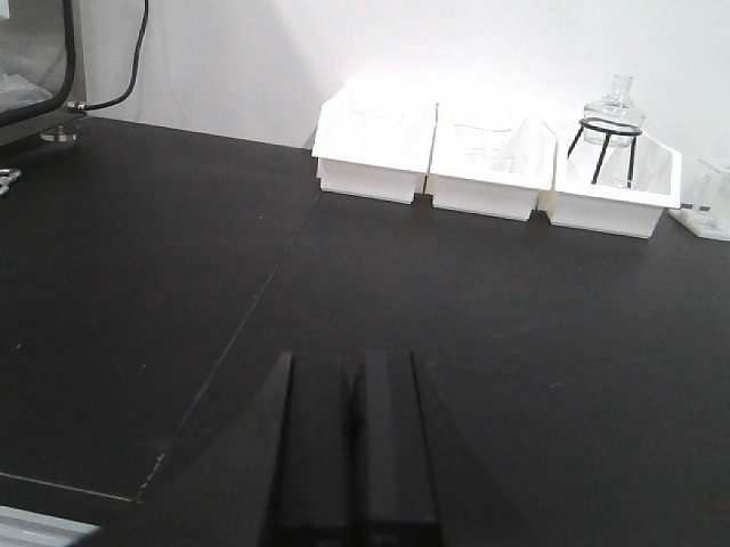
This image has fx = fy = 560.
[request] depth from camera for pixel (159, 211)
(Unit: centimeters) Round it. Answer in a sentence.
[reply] In this image, the depth of pixel (159, 211) is roughly 66 centimeters.
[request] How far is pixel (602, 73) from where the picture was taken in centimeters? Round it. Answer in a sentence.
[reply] Measured from the camera, pixel (602, 73) is 88 centimeters away.
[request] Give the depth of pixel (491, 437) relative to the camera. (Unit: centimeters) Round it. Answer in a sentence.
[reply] From the viewpoint of this photo, pixel (491, 437) is 38 centimeters away.
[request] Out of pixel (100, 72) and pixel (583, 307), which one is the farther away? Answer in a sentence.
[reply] Checking pixel (100, 72) against pixel (583, 307), the farther from the camera turns out to be pixel (100, 72).
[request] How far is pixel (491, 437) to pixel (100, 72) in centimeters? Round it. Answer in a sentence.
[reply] Pixel (100, 72) lies at a distance from pixel (491, 437) of about 90 centimeters.
